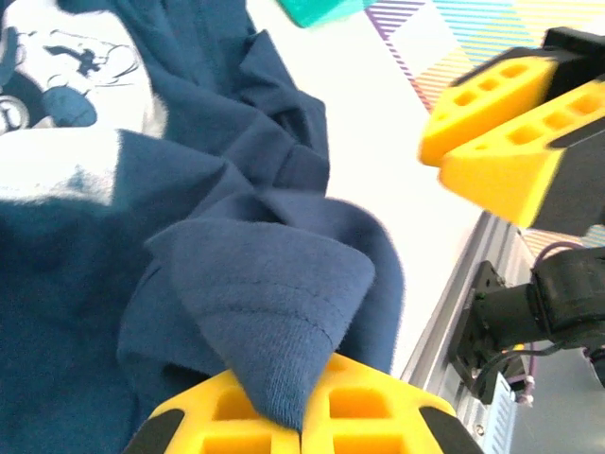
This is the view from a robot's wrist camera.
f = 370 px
Q1. what's the real distance the surface at (522, 60) to the navy cloth at (275, 313)
Don't use digits.
A1. Seventeen centimetres

Q2. which is deeper the surface at (565, 105) or the navy cloth at (275, 313)
A2. The surface at (565, 105)

Q3. which of the surface at (590, 301) and the surface at (164, 29) does the camera see from farther away
A3. The surface at (590, 301)

Q4. the surface at (79, 45) vs the surface at (436, 198), which is further away
A4. The surface at (436, 198)

